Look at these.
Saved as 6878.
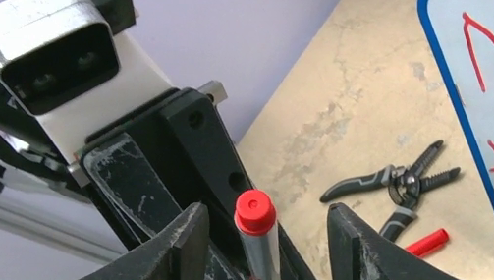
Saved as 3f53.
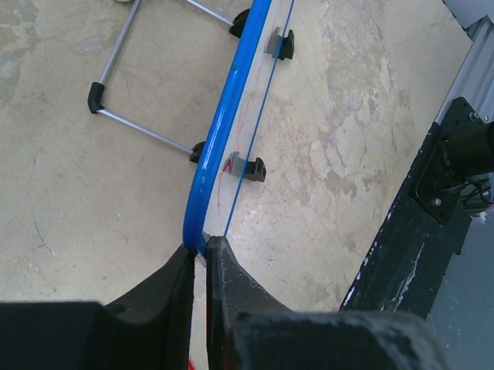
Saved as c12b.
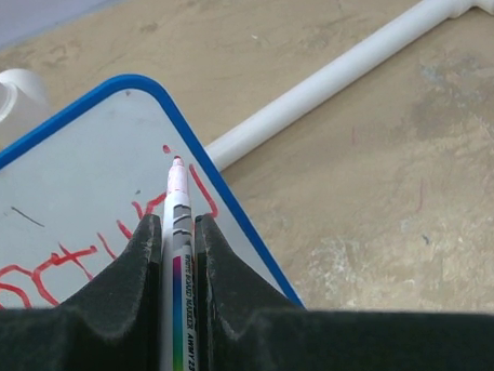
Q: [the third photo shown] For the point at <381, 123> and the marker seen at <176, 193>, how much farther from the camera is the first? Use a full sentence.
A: The point at <381, 123> is more remote from the camera than the marker seen at <176, 193> by 232 millimeters.
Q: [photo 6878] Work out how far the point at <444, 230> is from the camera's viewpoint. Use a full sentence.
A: The point at <444, 230> sits 361 millimeters from the camera.
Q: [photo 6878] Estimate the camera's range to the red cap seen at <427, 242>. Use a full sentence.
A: By my estimate, the red cap seen at <427, 242> is 364 millimeters from the camera.
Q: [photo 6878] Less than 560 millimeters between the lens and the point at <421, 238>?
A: yes
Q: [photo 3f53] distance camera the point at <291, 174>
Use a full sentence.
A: Relative to the camera, the point at <291, 174> sits at a depth of 360 millimeters.
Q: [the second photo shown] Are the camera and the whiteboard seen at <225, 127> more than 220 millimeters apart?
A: no
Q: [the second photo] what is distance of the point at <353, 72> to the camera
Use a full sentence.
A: The point at <353, 72> is at a depth of 430 millimeters.
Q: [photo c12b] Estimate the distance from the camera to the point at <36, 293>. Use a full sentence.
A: In camera coordinates, the point at <36, 293> has a depth of 230 millimeters.
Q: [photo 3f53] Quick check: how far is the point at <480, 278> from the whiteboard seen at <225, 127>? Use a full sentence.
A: The distance from the point at <480, 278> to the whiteboard seen at <225, 127> is 519 millimeters.
